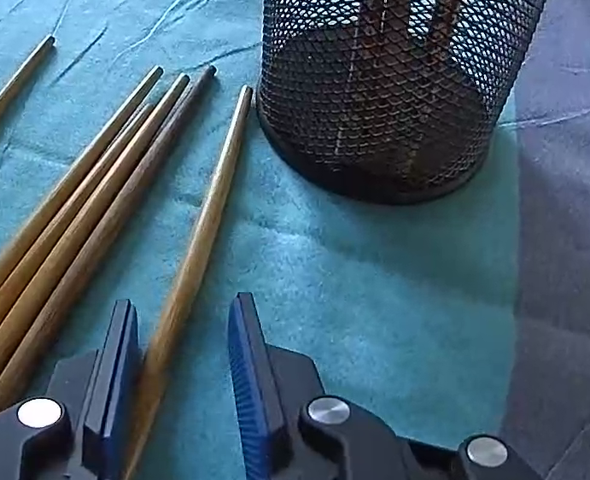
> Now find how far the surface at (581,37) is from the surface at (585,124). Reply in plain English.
A string stretched from the surface at (585,124) to the surface at (581,37) would measure 6.2 cm.
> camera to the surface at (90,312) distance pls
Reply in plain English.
The camera's distance to the surface at (90,312) comes out to 13.0 cm.
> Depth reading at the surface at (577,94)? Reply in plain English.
The estimated depth of the surface at (577,94) from the camera is 19.3 cm.
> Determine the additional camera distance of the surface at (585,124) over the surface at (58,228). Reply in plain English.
Relative to the surface at (58,228), the surface at (585,124) is further back by 4.7 cm.
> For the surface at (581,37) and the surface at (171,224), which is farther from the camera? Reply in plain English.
Of the surface at (581,37) and the surface at (171,224), the one farther from the camera is the surface at (581,37).
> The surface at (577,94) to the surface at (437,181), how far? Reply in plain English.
Measured in 3D, the distance from the surface at (577,94) to the surface at (437,181) is 9.6 cm.
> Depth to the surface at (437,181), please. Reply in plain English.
The distance between the lens and the surface at (437,181) is 15.5 cm.
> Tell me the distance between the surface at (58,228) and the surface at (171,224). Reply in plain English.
The segment joining the surface at (58,228) and the surface at (171,224) has a length of 3.3 cm.
